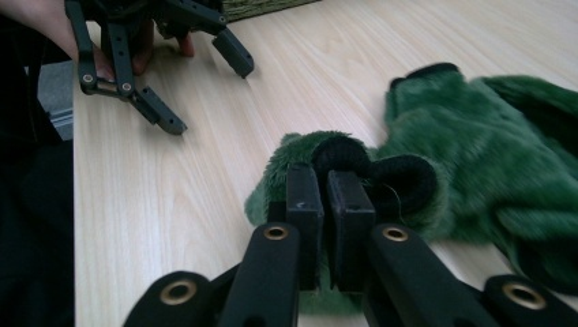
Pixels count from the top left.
[INFO] the surface at (x=93, y=97) depth: 11 in.
[INFO] the surface at (x=142, y=44) depth: 11 in.
[INFO] the surface at (x=346, y=239) depth: 3 in.
[INFO] the surface at (x=231, y=108) depth: 10 in.
[INFO] the surface at (x=477, y=90) depth: 8 in.
[INFO] the surface at (x=146, y=286) depth: 7 in.
